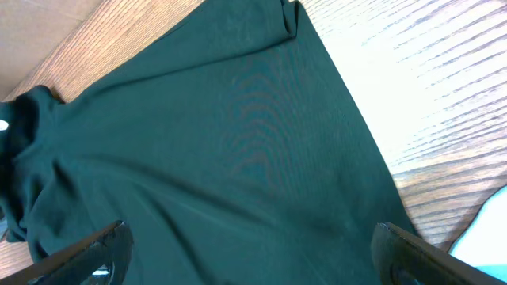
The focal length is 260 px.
Operator: What's the straight-line gap from fingertip to the black cloth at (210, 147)?
Robot: 0.214 metres.
